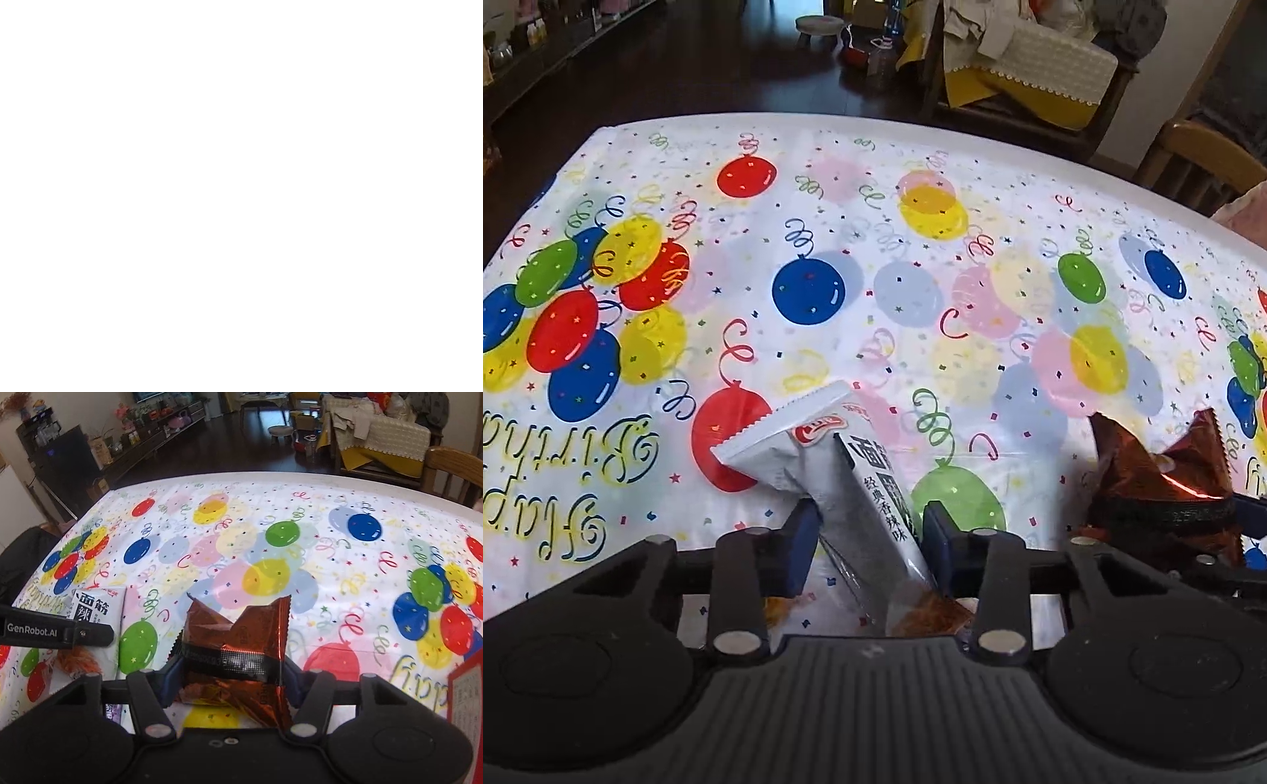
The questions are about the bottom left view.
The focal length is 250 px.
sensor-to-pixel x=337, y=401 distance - 157.3 cm
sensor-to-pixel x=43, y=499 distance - 159.8 cm
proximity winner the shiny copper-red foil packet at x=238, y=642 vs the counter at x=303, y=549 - The shiny copper-red foil packet
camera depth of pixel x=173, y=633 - 20.9 cm
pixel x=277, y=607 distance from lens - 13.7 cm
